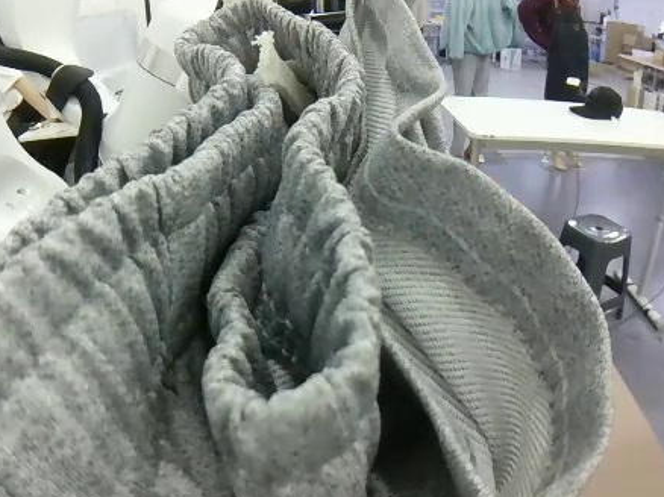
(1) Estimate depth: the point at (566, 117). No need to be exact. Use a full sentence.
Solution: The point at (566, 117) has a depth from the camera of 2.0 meters.
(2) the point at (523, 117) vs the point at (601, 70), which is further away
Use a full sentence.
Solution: Depth comparison of the point at (523, 117) and the point at (601, 70): the farther is the point at (601, 70).
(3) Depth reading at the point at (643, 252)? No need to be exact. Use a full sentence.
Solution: The z-distance from the camera to the point at (643, 252) is 2.8 meters.
